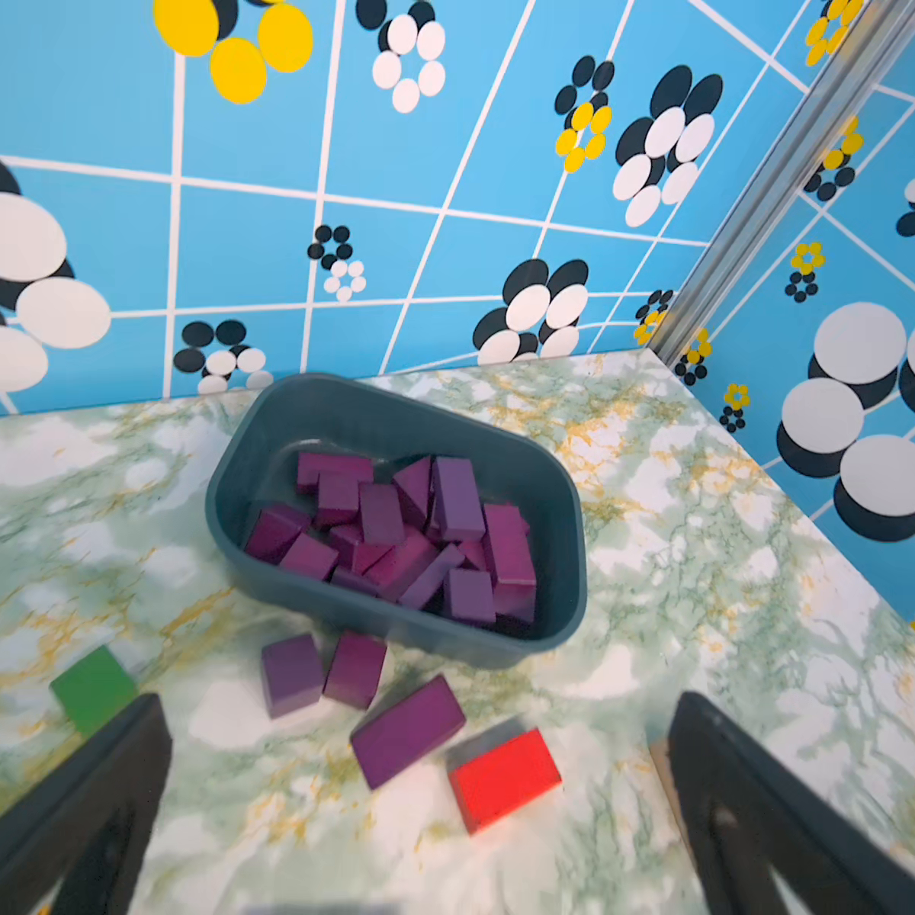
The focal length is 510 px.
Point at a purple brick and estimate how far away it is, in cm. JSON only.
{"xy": [421, 722], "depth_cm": 30.0}
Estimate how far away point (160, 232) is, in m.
0.351
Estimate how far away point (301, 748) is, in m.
0.291
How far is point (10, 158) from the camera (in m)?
0.290
